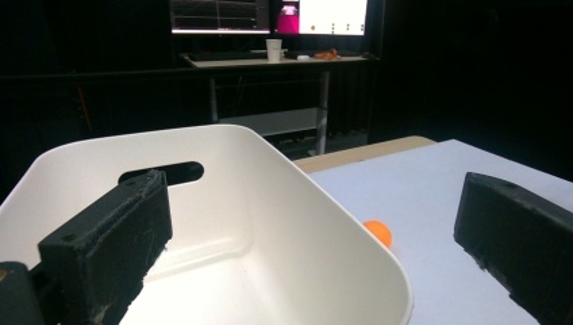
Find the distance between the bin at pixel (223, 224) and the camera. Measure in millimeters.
Around 352 mm
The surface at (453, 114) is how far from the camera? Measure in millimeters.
Around 1302 mm
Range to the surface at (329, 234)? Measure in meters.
Around 0.191 m
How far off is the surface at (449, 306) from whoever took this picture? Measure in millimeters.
Around 290 mm
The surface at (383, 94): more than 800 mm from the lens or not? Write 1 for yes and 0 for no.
1
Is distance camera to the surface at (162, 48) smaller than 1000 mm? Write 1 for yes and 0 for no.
0
